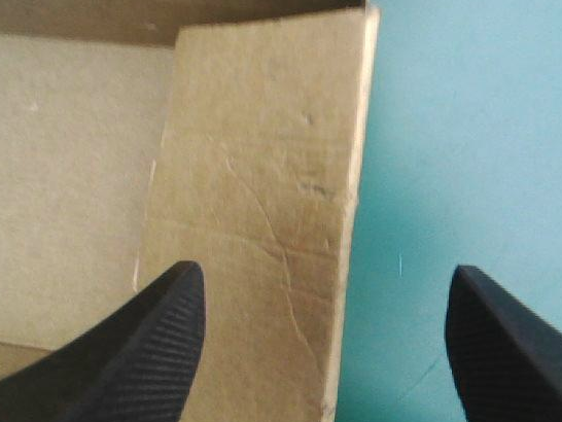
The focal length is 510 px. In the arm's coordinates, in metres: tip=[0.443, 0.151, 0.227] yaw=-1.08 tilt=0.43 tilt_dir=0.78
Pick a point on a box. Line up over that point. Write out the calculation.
Box: pixel (107, 122)
Where the gripper would land: (355, 242)
Error right in the image ≈ -0.131 m
Error up in the image ≈ 0.059 m
Image right, in the arm's axes = (cos(yaw), sin(yaw)) = (cos(-1.08), sin(-1.08)) = (0.471, -0.882)
Image up, in the arm's axes = (-sin(yaw), cos(yaw)) = (0.882, 0.471)
Move = error right × image right + error up × image up = -0.131 × (0.471, -0.882) + 0.059 × (0.882, 0.471) = (-0.010, 0.143) m
Goal = tip + move = (0.443, 0.151) + (-0.010, 0.143) = (0.433, 0.294) m
Distance to move = √((-0.010)² + 0.143²) = 0.143 m
Lined up to begin with (within 0.02 m)? 0.143 ≥ 0.02, so no
